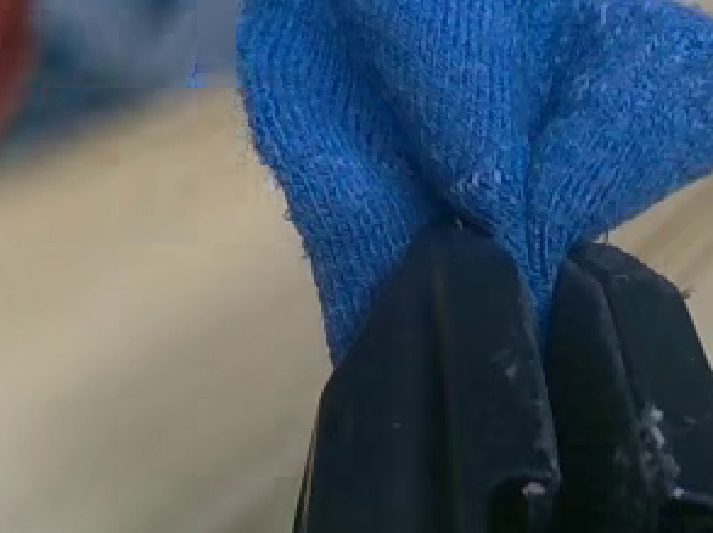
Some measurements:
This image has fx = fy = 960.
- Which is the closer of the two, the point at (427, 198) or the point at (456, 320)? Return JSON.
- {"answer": "point at (456, 320)"}
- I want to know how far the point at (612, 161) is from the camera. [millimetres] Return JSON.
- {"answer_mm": 92}
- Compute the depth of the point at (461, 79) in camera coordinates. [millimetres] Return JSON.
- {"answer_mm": 92}
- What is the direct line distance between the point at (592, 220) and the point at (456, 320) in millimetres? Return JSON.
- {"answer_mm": 28}
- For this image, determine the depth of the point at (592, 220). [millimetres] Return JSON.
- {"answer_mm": 92}
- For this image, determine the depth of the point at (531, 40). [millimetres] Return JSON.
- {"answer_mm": 97}
